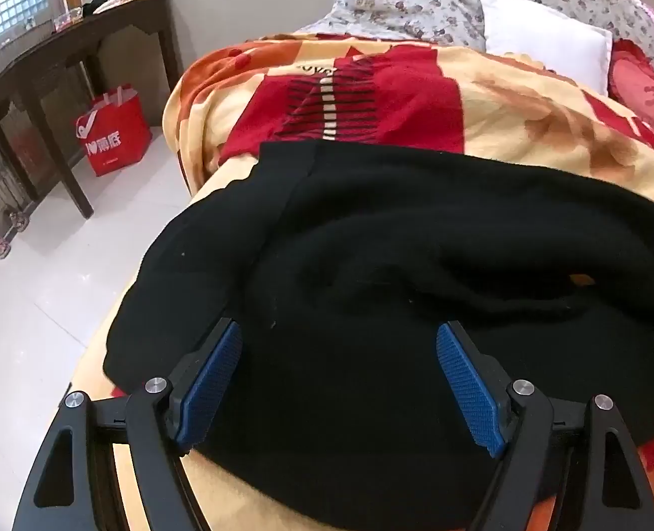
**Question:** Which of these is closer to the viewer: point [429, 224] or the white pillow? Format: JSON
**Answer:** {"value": "point [429, 224]"}

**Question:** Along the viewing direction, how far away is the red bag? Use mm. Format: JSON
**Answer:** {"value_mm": 1094}

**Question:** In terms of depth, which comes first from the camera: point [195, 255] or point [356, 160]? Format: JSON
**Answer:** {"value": "point [195, 255]"}

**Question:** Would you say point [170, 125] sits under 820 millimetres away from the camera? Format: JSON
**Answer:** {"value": true}

